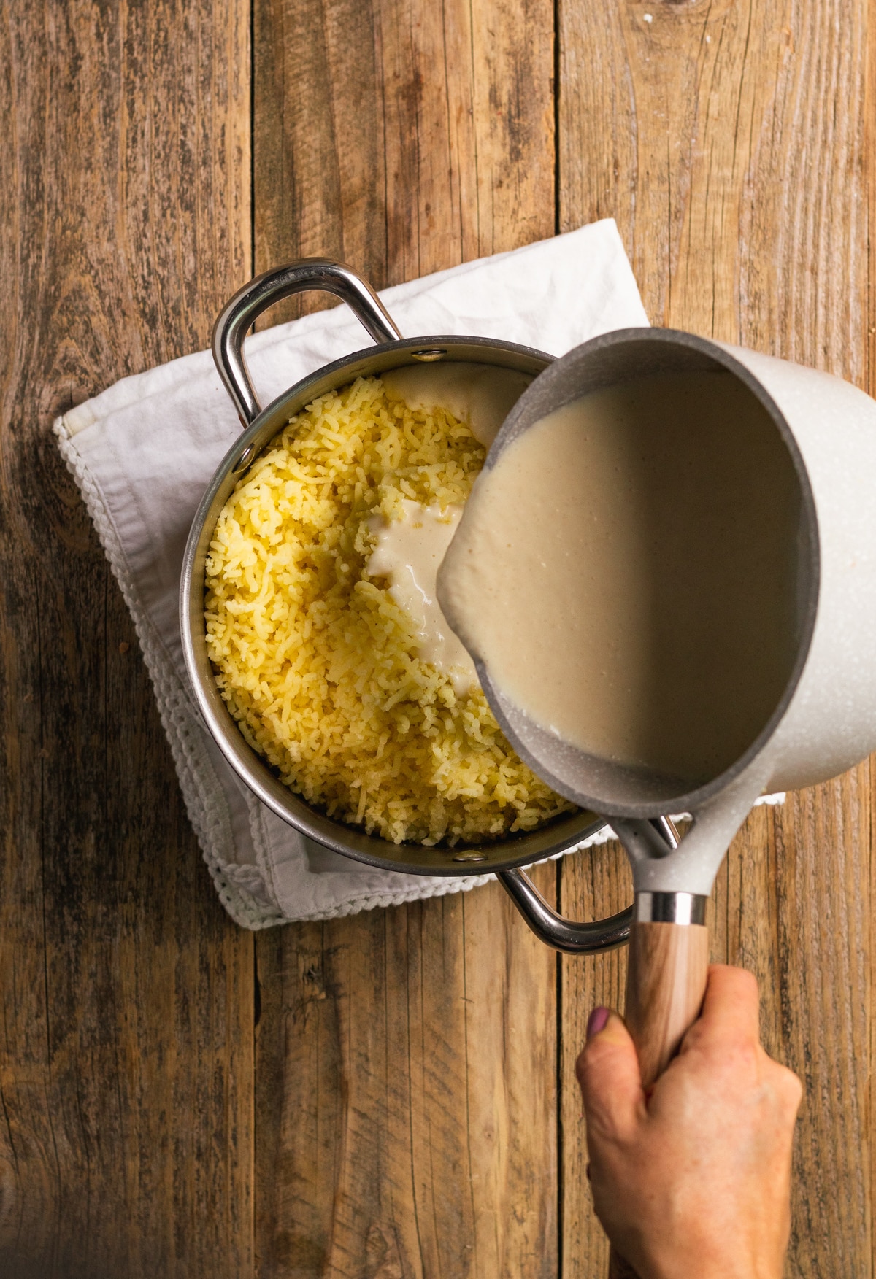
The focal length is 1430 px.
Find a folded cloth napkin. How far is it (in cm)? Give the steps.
Location: (173, 470)
Endpoints: (204, 854), (439, 271)
Apparent size = √((439 − 204)² + (854 − 271)²) = 629 px
Physical size ≈ 29.3 cm
Distance from the camera = focal length × physical size ÷ apparent size = 1430 × 29.3 ÷ 629 = 66.6 cm
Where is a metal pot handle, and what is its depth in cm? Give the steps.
Location: (277, 292)
Endpoints: (214, 358), (360, 278)
Apparent size = √((360 − 214)² + (358 − 278)²) = 166 px
Physical size ≈ 6.8 cm
Distance from the camera = focal length × physical size ÷ apparent size = 1430 × 6.8 ÷ 166 = 58.6 cm
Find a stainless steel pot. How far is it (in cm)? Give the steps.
Location: (195, 591)
Endpoints: (261, 279), (542, 939)
Apparent size = √((542 − 261)² + (939 − 279)²) = 717 px
Physical size ≈ 29.4 cm
Distance from the camera = focal length × physical size ÷ apparent size = 1430 × 29.4 ÷ 717 = 58.6 cm
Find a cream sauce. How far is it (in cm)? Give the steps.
Location: (637, 572)
Endpoints: (629, 764), (652, 376)
Apparent size = √((652 − 629)² + (764 − 376)²) = 389 px
Physical size ≈ 13.9 cm
Distance from the camera = focal length × physical size ÷ apparent size = 1430 × 13.9 ÷ 389 = 51.1 cm
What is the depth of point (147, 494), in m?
0.665
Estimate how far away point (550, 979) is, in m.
0.694
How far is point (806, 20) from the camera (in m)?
0.699
